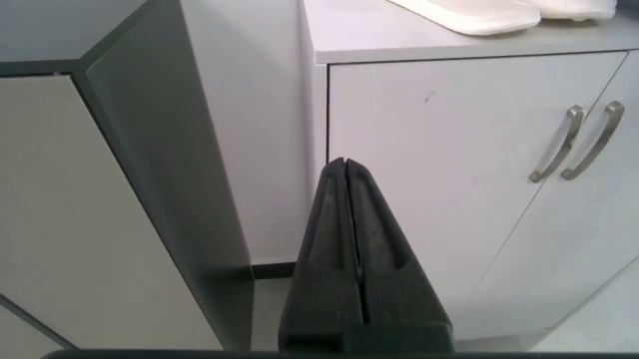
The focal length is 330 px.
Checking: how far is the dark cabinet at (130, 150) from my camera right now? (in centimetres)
21.8 centimetres
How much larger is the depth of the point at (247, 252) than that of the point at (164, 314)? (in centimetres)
27.0 centimetres
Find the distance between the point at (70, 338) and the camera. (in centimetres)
40.0 centimetres
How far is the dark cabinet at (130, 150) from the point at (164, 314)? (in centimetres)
23.5 centimetres
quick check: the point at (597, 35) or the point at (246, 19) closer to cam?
the point at (597, 35)
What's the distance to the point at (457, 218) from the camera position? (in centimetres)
36.1 centimetres
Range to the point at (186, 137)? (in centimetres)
33.2 centimetres
